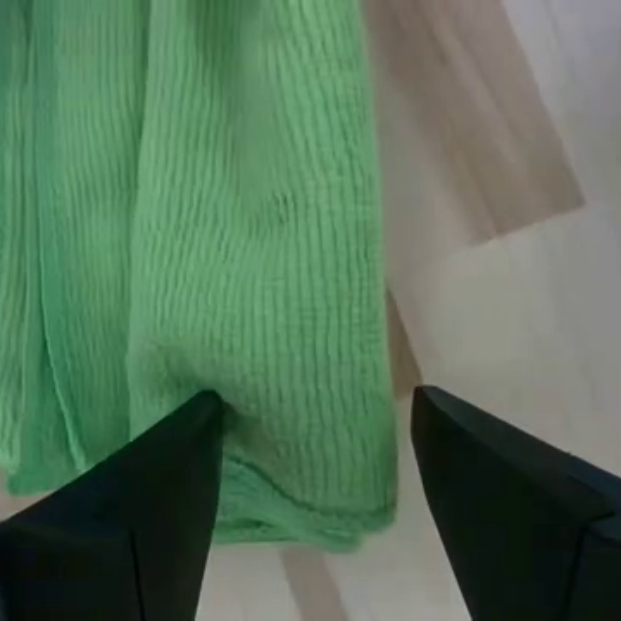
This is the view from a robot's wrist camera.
the lime green towel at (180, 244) offset above or below gripper aim (wrist camera): up 1.2 inches
the lime green towel along-axis offset from the fingertips: 0.6 inches
